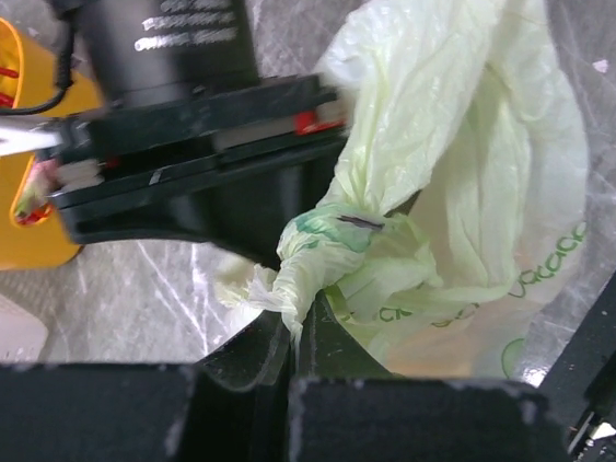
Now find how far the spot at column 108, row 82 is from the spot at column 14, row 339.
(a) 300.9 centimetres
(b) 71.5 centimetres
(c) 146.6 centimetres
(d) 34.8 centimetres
d
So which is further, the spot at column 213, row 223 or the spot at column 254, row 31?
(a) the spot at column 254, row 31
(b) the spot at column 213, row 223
a
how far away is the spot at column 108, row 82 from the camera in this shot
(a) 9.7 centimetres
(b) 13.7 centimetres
b
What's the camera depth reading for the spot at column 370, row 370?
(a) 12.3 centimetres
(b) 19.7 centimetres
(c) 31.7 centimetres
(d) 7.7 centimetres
d
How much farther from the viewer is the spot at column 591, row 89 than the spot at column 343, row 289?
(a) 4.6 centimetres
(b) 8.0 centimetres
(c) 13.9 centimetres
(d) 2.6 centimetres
c
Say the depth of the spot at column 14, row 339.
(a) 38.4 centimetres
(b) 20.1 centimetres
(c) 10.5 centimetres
a
